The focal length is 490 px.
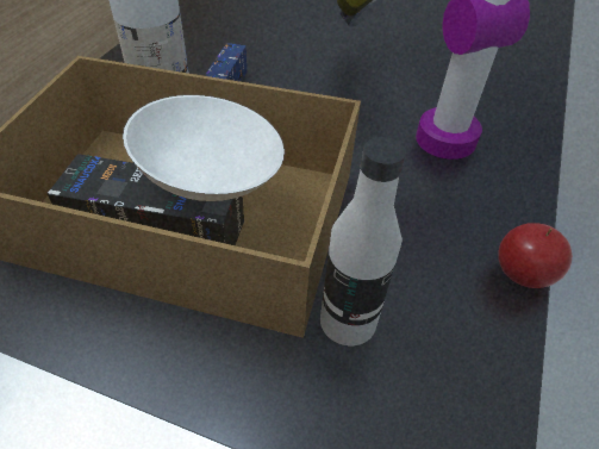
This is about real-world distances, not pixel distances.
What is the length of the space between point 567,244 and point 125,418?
47.5 cm

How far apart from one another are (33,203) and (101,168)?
116 millimetres

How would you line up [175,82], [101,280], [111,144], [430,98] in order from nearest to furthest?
[101,280] → [175,82] → [111,144] → [430,98]

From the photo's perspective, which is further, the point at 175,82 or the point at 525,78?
the point at 525,78

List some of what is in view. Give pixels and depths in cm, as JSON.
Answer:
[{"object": "bowl", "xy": [203, 147], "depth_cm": 58.1}, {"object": "bottle", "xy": [363, 248], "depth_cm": 39.8}]

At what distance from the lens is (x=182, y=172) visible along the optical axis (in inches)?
21.36

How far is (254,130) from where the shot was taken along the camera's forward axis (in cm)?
58.3

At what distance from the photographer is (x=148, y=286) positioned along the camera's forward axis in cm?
51.6

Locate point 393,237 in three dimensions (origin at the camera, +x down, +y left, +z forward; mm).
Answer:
(11, -76, 402)

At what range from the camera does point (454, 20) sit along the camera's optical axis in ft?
1.979

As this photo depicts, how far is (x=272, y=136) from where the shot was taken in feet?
1.859

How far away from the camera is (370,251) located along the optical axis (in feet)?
1.310

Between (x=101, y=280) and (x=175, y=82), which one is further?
(x=175, y=82)

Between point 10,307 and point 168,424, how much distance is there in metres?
0.234

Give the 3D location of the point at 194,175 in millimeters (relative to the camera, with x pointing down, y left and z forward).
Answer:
(-54, 117, 543)

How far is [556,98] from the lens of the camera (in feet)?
2.715

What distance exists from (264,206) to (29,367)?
321mm

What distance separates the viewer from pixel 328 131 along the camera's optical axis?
630 millimetres
